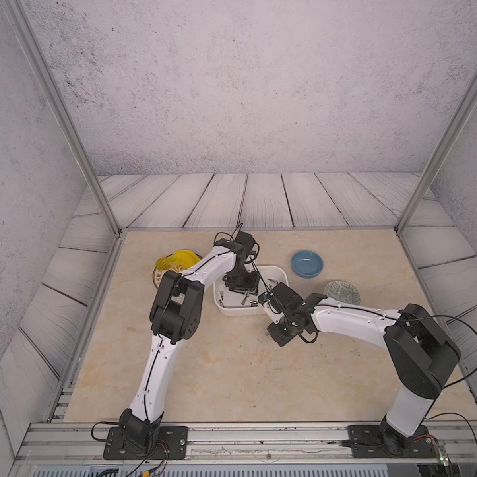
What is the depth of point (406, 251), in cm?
121.6
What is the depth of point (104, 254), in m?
1.20
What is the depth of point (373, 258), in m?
1.14
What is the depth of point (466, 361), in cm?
91.9
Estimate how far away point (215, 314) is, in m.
0.98
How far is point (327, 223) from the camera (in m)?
1.26
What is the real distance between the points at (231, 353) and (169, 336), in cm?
32.7
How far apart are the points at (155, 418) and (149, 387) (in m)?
0.08
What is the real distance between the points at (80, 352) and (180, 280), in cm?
52.4
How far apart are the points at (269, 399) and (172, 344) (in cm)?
36.0
